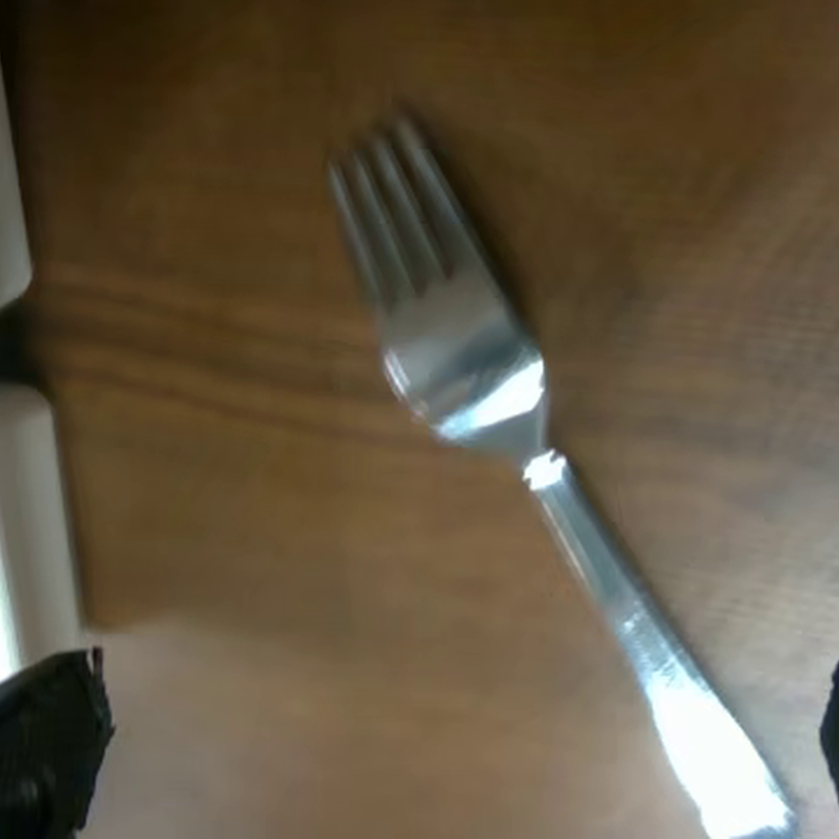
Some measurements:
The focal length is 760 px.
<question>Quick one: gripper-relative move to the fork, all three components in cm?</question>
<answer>0.0 cm to the right, 1.8 cm up, 7.2 cm forward</answer>
